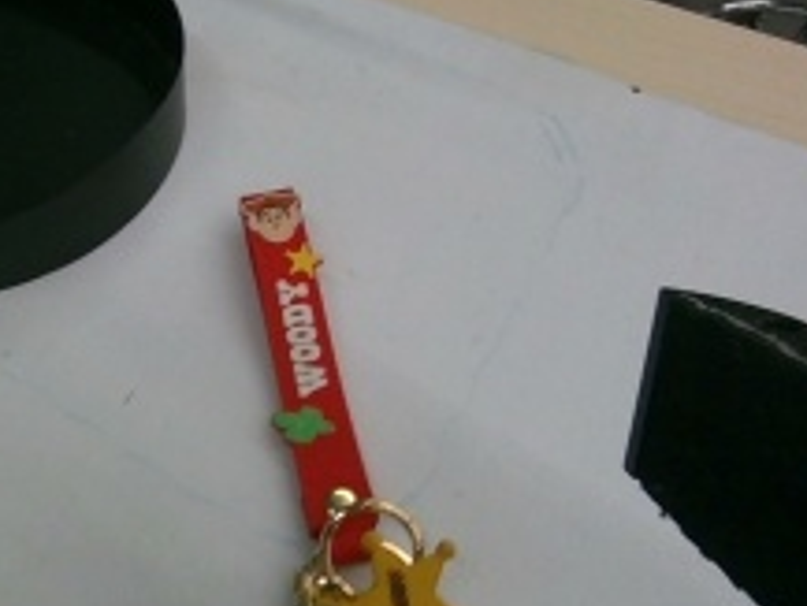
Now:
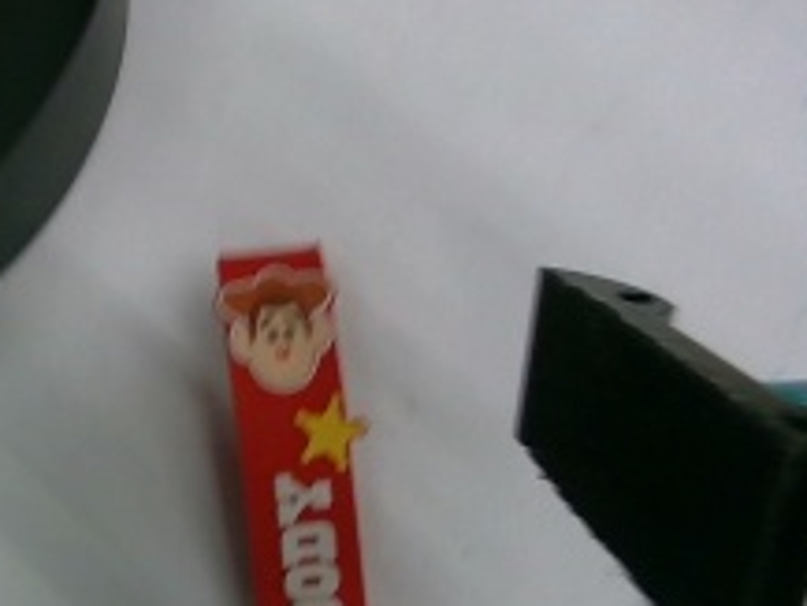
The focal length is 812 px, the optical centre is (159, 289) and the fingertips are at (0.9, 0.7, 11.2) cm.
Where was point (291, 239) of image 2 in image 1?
[278, 186]
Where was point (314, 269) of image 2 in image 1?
[288, 193]
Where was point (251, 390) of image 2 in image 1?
[260, 242]
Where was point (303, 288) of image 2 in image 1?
[282, 199]
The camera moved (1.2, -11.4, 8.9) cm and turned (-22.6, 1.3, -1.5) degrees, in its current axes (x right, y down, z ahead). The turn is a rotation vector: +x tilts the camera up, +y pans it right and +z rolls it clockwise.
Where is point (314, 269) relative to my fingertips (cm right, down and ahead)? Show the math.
In image 1: (288, 193)
Lens distortion: small
Corrected for the turn = (288, 193) rotated by (22.6, -1.3, 1.5) degrees = (293, -162)
Parallax in y = -162 − 269 = -431 px
Pixels from centre = -162 − 289 = -451 px
Depth = (focal length × move down − pixels from centre × move ahead) ÷ parallax = (812 × (-11.4) − (-451) × 8.9) ÷ (-431) = (-9256.8 − (-4013.9)) ÷ (-431) = -5242.9 ÷ (-431) = 12.2 cm
Right of the camera = (x − centre x) × depth ÷ focal length = (314 − 159) × 12.2 ÷ 812 = 2.3 cm
Down from the camera = (y − centre y) × depth ÷ focal length = (269 − 289) × 12.2 ÷ 812 = -0.3 cm
Offset = (right, down, depth) − fingertips = (2.3, -0.3, 12.2) − (0.9, 0.7, 11.2) = (1.4, -1.0, 1.0) cm
Between the fingers? maybe
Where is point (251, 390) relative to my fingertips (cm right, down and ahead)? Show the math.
In image 1: (260, 242)
Lens distortion: small
Corrected for the turn = (260, 242) rotated by (22.6, -1.3, 1.5) degrees = (257, -102)
Parallax in y = -102 − 390 = -492 px
Pixels from centre = -102 − 289 = -391 px
Depth = (focal length × move down − pixels from centre × move ahead) ÷ parallax = (812 × (-11.4) − (-391) × 8.9) ÷ (-492) = (-9256.8 − (-3479.9)) ÷ (-492) = -5776.9 ÷ (-492) = 11.7 cm
Right of the camera = (x − centre x) × depth ÷ focal length = (251 − 159) × 11.7 ÷ 812 = 1.3 cm
Down from the camera = (y − centre y) × depth ÷ focal length = (390 − 289) × 11.7 ÷ 812 = 1.5 cm
Offset = (right, down, depth) − fingertips = (1.3, 1.5, 11.7) − (0.9, 0.7, 11.2) = (0.4, 0.8, 0.5) cm
Between the fingers? yes
